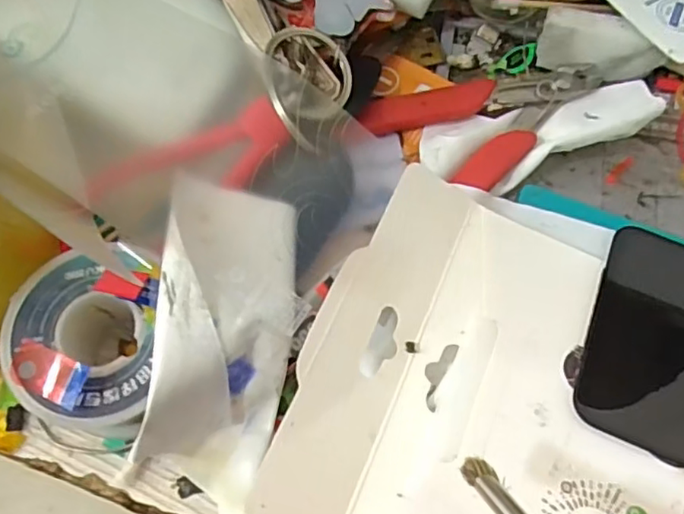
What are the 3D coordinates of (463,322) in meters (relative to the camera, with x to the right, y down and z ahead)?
(0.038, 0.020, 0.188)

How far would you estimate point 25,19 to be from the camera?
20.0 centimetres

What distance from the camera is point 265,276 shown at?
18.1 centimetres

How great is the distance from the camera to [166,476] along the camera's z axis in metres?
0.19

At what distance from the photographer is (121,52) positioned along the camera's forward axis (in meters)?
0.20

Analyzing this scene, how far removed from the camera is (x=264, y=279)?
0.593 feet

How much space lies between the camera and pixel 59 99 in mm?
189

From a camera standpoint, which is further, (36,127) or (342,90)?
(342,90)

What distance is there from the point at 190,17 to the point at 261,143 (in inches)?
2.27

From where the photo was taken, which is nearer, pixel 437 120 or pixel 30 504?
pixel 437 120

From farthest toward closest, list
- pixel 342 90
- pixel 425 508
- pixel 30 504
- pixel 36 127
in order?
pixel 30 504, pixel 342 90, pixel 36 127, pixel 425 508

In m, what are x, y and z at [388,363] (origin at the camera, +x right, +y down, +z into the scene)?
(0.014, 0.031, 0.178)

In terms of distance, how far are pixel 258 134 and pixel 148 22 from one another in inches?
2.34

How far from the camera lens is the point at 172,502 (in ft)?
0.61

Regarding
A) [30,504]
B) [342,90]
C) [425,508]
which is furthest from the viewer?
[30,504]

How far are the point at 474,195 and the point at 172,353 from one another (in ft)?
0.36

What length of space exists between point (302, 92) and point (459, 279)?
81 mm

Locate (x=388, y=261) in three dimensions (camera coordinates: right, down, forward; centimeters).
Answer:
(1.4, 0.1, 18.5)

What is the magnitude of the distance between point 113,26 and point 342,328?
130mm

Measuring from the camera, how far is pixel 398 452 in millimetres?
170

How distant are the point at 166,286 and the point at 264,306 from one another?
2.9cm

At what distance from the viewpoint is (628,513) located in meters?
0.17

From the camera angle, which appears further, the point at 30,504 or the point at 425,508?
the point at 30,504
